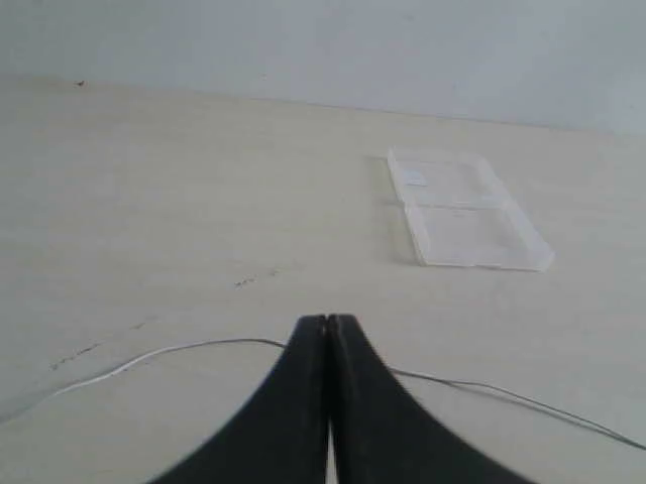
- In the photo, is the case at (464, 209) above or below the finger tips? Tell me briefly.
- The case at (464, 209) appears above the finger tips in the photo.
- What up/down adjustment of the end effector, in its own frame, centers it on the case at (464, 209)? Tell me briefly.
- It's 0.093 m down.
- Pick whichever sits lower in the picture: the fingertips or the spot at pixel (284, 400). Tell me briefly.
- In the picture, the spot at pixel (284, 400) appears lower than the fingertips.
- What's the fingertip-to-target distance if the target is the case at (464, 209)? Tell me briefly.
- Around 0.406 m, I'd say.
